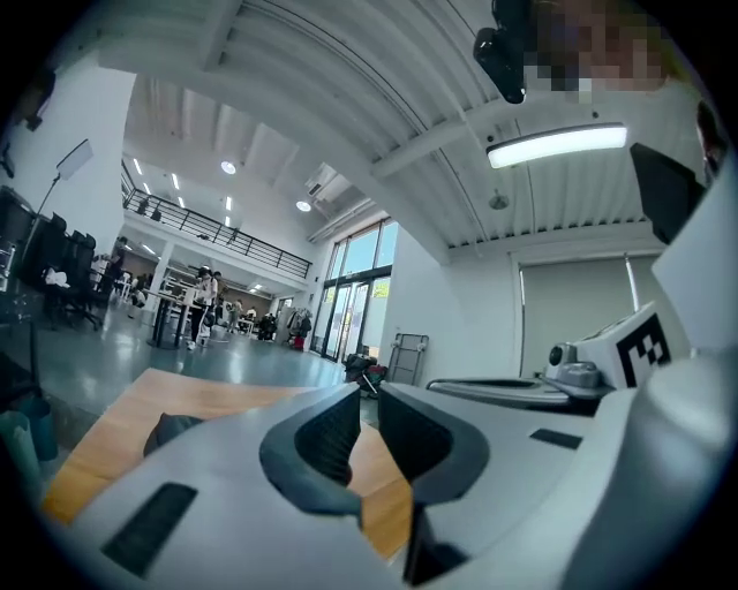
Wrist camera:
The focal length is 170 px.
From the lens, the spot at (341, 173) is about 147.4 cm away.
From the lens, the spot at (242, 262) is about 484.0 cm away.
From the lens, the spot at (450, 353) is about 232.5 cm away.
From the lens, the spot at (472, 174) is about 136.9 cm away.
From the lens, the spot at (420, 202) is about 193.5 cm away.
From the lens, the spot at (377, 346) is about 363.4 cm away.
